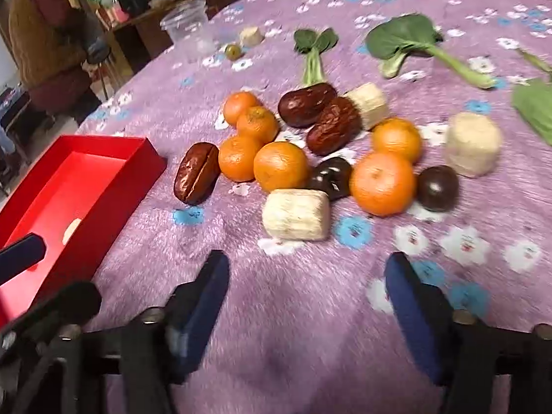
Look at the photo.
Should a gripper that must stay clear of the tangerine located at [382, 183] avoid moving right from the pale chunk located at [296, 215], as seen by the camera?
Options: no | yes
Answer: yes
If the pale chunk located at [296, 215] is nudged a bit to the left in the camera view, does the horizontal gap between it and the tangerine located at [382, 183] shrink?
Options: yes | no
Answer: no
